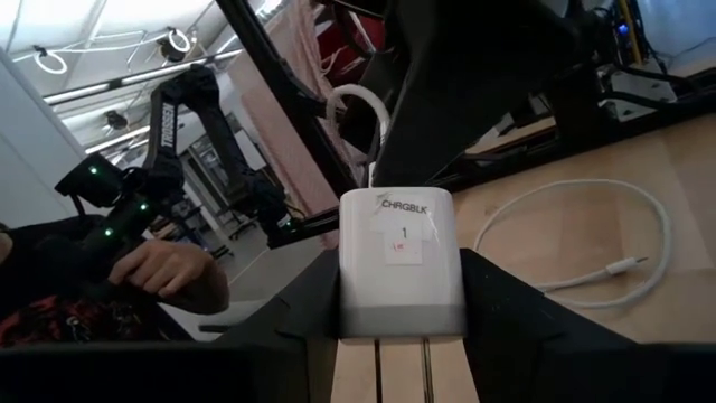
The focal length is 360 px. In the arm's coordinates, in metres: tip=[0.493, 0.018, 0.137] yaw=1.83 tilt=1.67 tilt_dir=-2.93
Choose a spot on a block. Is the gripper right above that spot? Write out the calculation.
Block: pixel (398, 263)
Spot straight below the gripper: below the picture
Error right in the picture ~ 0.004 m
Error up in the picture ~ -0.018 m, after correcting for the viewing angle (in raw pixels, the point is above the landing spot)
Picture right, in the arm's axes = (cos(yaw), sin(yaw)) = (cos(1.83), sin(1.83)) = (-0.256, 0.967)
Picture up, in the arm's axes = (-sin(yaw), cos(yaw)) = (-0.967, -0.256)
Move = error right * picture right + error up * picture up = 0.004 * (-0.256, 0.967) + (-0.018) * (-0.967, -0.256) = (0.016, 0.008) m
Goal = tip + move = (0.493, 0.018) + (0.016, 0.008) = (0.509, 0.026) m
Distance to move = sqrt(0.016**2 + 0.008**2) = 0.018 m
Lined up (within 0.02 m)? 0.018 < 0.02, so yes
